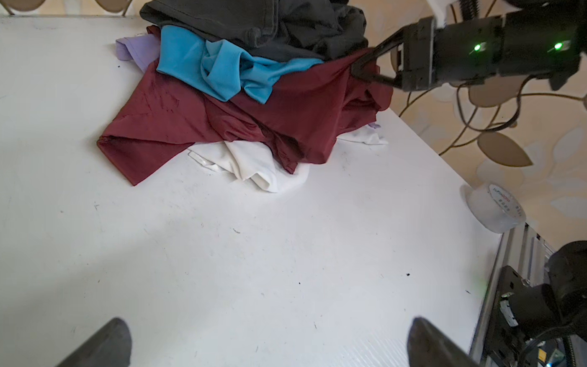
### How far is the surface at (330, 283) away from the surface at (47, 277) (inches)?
11.3 in

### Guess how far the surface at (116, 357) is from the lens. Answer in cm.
8.3 cm

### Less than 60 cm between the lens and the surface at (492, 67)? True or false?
True

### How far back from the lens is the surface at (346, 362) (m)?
0.308 m

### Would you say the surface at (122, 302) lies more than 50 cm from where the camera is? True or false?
False

